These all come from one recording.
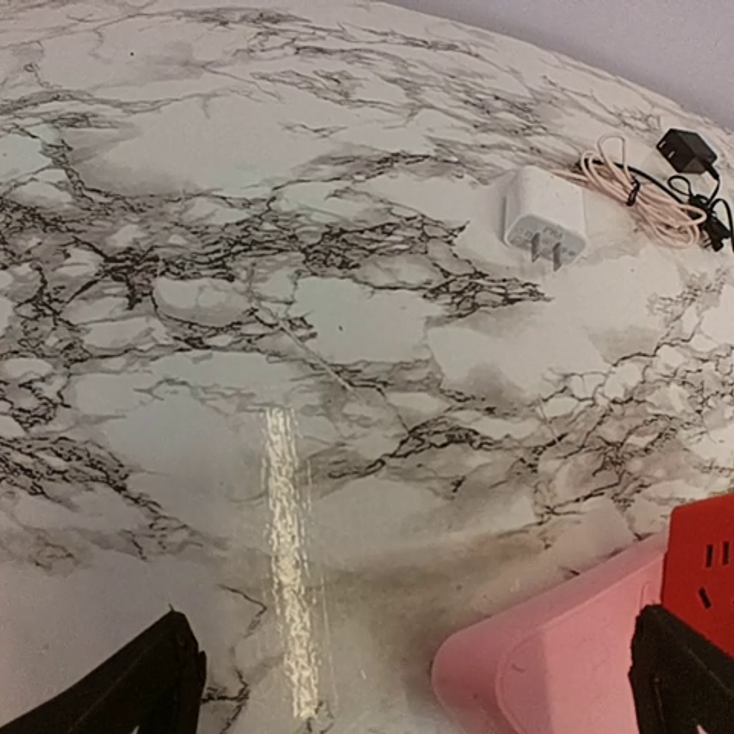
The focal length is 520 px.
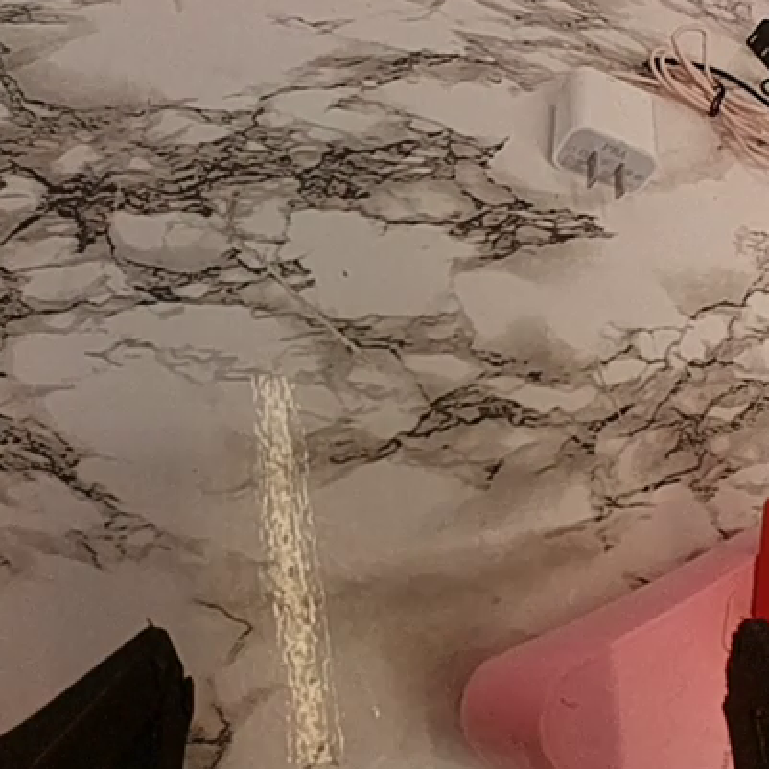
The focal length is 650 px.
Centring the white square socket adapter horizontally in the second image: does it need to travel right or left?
Left

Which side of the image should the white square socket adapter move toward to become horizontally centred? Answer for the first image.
Left

